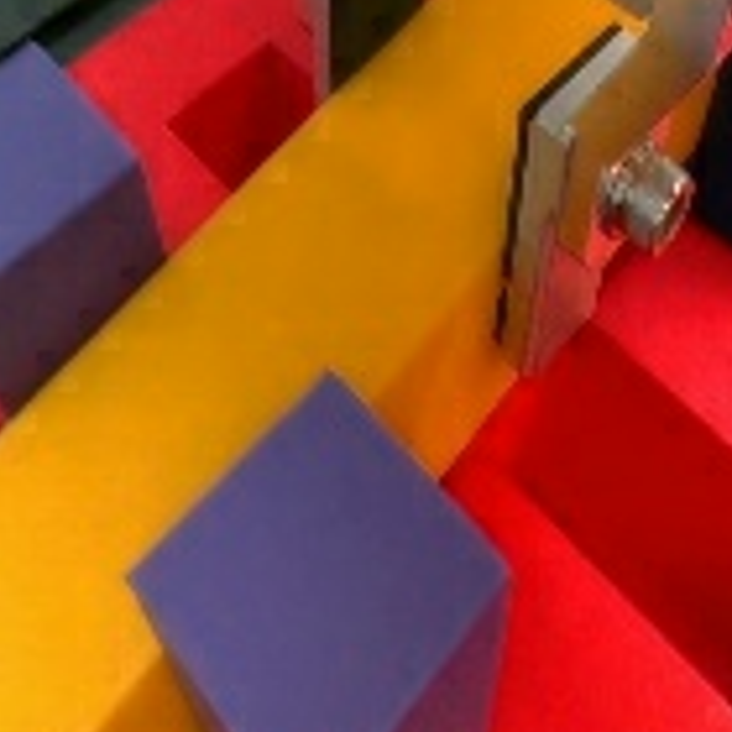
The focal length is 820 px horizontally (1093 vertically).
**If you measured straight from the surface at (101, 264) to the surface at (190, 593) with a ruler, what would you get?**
The distance of the surface at (101, 264) from the surface at (190, 593) is about 4.9 centimeters.

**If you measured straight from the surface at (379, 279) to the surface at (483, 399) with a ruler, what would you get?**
The distance of the surface at (379, 279) from the surface at (483, 399) is about 3.3 centimeters.

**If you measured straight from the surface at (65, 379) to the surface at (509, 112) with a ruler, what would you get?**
The distance of the surface at (65, 379) from the surface at (509, 112) is about 7.6 centimeters.

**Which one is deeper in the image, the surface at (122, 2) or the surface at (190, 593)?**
Looking at the surface at (190, 593) and the surface at (122, 2), the one further back is the surface at (122, 2).

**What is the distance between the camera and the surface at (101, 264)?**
In camera coordinates, the surface at (101, 264) has a depth of 12.4 centimeters.

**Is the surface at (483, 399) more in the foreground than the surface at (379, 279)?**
no

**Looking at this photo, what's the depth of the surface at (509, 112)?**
The estimated depth of the surface at (509, 112) from the camera is 13.5 centimeters.

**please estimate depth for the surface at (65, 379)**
The surface at (65, 379) has a depth from the camera of 11.6 centimeters.

